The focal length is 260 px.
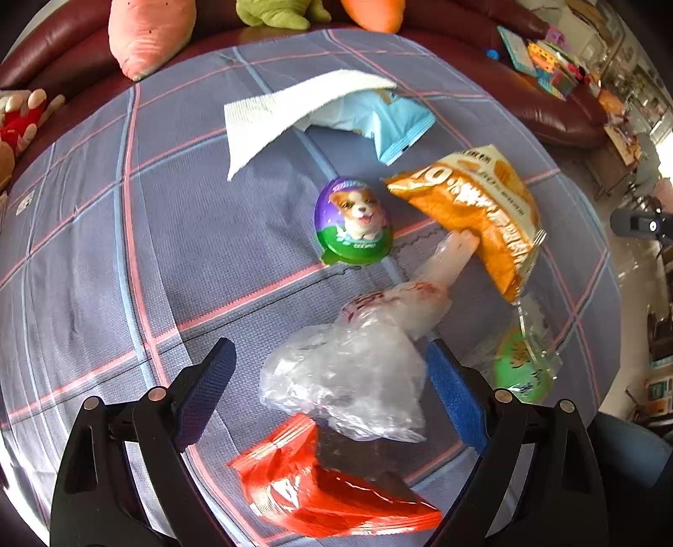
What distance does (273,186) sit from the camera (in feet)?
0.60

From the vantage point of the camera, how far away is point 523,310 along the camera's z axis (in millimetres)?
148

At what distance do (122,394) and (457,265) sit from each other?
0.23m

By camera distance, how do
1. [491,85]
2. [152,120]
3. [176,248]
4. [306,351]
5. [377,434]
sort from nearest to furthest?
1. [377,434]
2. [306,351]
3. [176,248]
4. [152,120]
5. [491,85]

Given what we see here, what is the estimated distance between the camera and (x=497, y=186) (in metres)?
0.13

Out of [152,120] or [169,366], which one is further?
[152,120]

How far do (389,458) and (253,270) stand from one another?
14.7 centimetres

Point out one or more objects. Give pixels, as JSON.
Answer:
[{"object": "crumpled clear plastic bag", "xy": [345, 375]}]

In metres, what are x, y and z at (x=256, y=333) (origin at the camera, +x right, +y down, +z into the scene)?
(-0.043, 0.035, 0.146)

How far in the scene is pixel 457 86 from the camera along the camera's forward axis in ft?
0.96

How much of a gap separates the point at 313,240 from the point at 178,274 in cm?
9.5

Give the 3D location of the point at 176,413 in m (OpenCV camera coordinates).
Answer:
(-0.047, 0.043, 0.060)

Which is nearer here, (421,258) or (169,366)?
(169,366)

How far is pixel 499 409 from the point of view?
0.06 metres

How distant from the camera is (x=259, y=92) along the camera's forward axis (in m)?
0.23

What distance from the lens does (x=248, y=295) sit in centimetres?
15.3

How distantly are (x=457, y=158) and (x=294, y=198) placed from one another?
4.69 inches

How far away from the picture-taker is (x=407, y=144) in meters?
0.17
